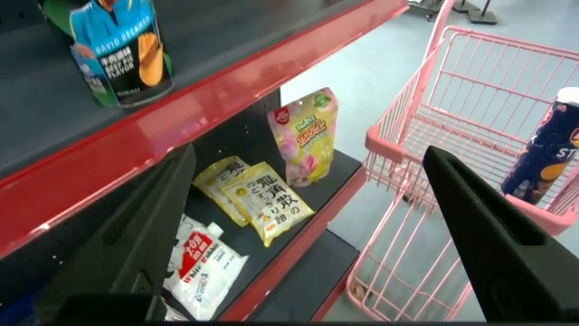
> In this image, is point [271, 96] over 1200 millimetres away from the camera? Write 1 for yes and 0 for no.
0
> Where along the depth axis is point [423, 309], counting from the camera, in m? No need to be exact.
0.95 metres
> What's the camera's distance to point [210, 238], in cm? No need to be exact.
57 centimetres
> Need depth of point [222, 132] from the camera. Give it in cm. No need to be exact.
73 centimetres
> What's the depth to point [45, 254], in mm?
521 millimetres
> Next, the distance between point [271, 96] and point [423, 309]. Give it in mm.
815 millimetres
